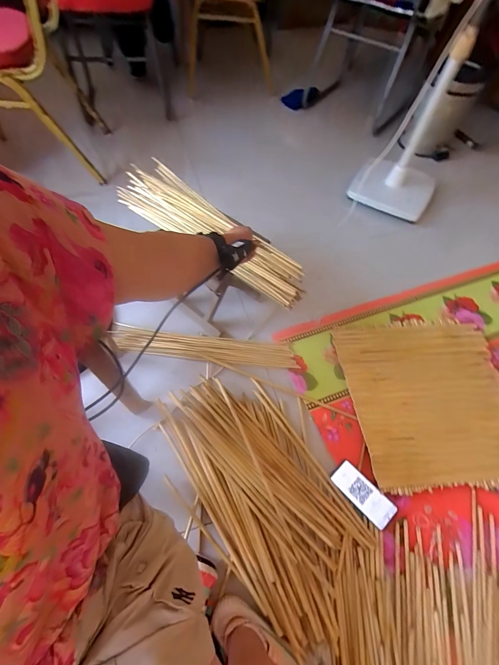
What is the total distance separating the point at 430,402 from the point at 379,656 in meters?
0.606

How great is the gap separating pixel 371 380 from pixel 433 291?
19.11 inches

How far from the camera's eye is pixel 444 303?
1076 millimetres

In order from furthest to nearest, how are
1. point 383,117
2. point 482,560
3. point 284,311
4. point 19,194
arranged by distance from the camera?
point 383,117 > point 284,311 > point 482,560 > point 19,194

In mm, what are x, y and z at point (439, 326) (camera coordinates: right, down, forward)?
(638, -13, 1015)

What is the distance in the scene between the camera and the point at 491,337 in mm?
1037

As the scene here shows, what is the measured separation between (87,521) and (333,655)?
66.4 cm

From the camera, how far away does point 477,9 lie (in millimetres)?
946

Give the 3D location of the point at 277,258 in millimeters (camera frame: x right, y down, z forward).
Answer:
(72, -186, 775)

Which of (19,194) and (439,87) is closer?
(19,194)

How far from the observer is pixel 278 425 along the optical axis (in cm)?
80.7

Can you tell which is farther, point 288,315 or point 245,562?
point 288,315

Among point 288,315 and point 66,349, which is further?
point 288,315

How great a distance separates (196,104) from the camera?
5.346ft

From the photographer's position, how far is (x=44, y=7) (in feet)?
3.501

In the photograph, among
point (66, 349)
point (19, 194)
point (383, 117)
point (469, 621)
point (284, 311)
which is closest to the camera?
point (19, 194)

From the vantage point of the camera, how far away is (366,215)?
1318 millimetres

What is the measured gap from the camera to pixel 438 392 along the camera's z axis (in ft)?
2.907

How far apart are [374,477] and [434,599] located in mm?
262

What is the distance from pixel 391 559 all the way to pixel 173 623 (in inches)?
23.72

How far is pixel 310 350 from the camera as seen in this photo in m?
0.952

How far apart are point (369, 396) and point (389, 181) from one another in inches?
38.01

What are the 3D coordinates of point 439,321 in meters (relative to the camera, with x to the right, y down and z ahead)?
(0.647, -0.032, 1.033)
